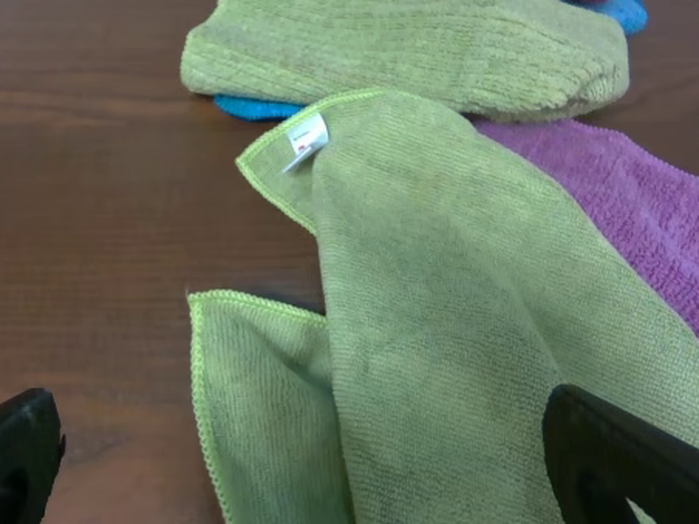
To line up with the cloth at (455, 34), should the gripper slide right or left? right
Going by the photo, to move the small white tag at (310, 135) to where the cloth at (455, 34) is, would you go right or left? right
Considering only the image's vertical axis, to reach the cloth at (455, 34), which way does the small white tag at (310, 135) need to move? up
